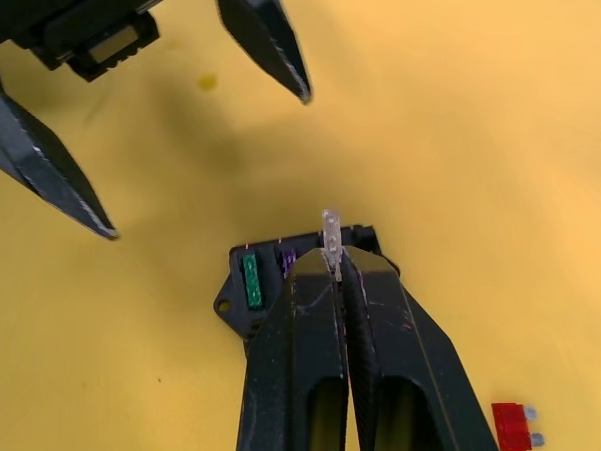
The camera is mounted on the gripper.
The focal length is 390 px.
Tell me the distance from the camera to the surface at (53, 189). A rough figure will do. Approximately 4 inches.
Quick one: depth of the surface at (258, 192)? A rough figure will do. Depth: 8 inches.
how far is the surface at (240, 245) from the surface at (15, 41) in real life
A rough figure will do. Close to 4 inches.
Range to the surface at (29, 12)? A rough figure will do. The depth is 5 inches.
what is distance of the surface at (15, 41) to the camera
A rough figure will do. Around 5 inches.
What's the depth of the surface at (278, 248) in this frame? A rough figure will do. Roughly 7 inches from the viewpoint.
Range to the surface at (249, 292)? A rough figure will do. Estimated at 7 inches.
